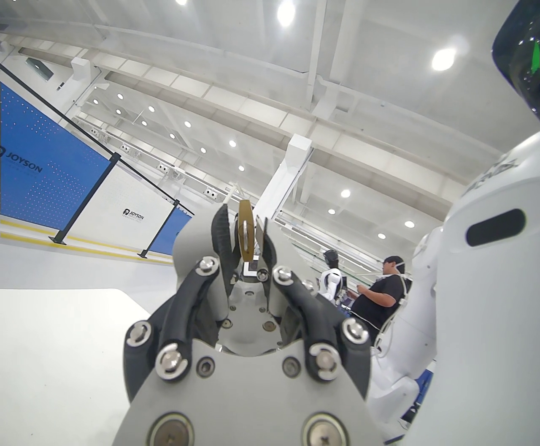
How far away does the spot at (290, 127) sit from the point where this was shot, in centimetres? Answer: About 753.8 centimetres
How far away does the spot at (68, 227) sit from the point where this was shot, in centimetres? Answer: About 207.5 centimetres
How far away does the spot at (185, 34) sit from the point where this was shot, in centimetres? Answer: About 691.0 centimetres
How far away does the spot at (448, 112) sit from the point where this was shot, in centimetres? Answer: About 558.4 centimetres
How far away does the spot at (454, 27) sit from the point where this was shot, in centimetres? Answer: About 399.0 centimetres
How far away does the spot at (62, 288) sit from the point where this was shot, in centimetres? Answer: About 143.9 centimetres
